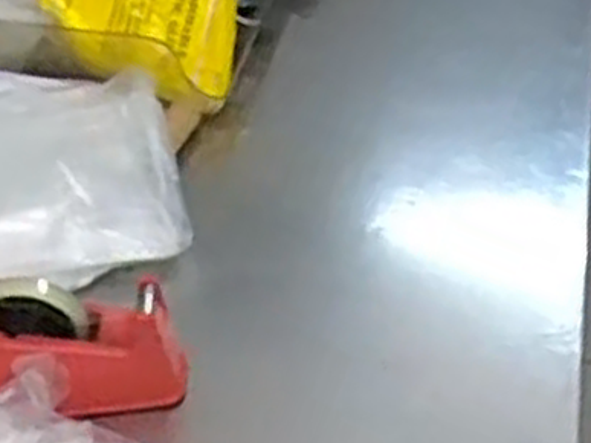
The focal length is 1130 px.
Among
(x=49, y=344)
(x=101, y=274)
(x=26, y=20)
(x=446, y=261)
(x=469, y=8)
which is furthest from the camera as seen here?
(x=446, y=261)

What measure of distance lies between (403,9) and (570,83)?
0.251 metres

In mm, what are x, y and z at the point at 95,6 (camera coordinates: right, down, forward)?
(-197, -212, 1108)

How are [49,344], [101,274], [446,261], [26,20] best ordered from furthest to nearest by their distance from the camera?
[446,261] → [26,20] → [101,274] → [49,344]

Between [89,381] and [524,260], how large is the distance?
3.590 feet

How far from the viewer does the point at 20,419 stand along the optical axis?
79.0 centimetres

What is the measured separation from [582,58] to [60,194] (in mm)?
552

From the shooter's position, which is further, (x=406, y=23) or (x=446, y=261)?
(x=446, y=261)

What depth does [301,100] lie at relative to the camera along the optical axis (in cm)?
130.0

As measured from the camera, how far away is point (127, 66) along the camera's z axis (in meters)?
1.105

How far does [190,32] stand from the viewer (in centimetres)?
111.7

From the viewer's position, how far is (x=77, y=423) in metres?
0.838

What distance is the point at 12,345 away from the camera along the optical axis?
81.5 cm

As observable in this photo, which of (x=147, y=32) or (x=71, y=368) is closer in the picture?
(x=71, y=368)

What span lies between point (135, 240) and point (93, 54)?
0.246 metres

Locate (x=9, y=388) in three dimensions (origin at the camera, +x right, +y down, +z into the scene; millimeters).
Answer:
(-196, 115, 783)

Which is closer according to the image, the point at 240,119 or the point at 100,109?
the point at 100,109

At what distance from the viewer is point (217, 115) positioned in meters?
1.152

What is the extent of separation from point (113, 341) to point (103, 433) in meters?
0.067

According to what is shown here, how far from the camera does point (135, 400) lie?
854mm

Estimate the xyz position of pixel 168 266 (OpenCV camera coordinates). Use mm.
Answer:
(-109, 39, 978)

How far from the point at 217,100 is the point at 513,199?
735mm

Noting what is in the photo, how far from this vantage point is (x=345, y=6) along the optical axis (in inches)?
52.07
